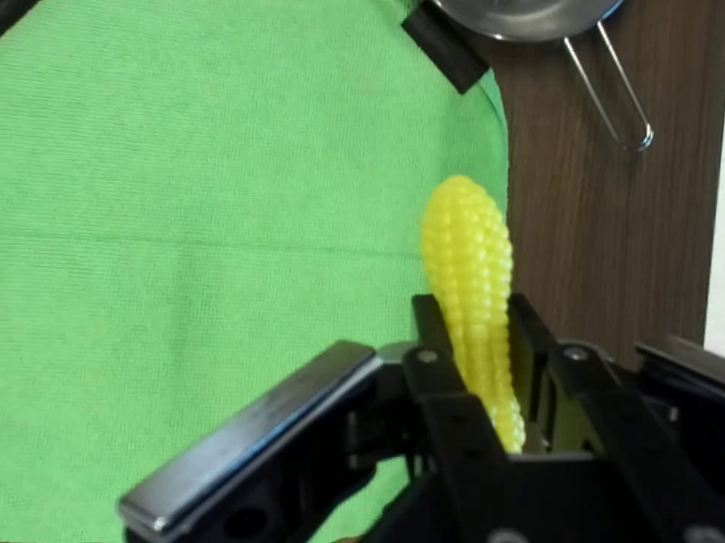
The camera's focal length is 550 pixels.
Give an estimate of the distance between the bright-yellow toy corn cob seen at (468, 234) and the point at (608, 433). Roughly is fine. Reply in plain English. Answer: I'd say 8 centimeters.
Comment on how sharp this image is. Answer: The image is somewhat soft and lacks fine, crisp detail.
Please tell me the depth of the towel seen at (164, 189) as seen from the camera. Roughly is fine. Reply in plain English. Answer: About 27 centimeters from the camera.
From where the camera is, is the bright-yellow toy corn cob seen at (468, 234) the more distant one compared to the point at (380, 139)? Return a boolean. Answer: False
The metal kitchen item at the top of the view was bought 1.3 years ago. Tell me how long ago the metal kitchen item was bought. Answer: 1.3 years ago
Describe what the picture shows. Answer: A black gripper holds a yellow toy corn cob above a green cloth on a dark wooden surface, with part of a metal pan or strainer at the top.
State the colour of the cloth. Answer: The cloth is bright green.
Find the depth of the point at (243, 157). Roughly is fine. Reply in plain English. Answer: Approximately 27 centimeters.
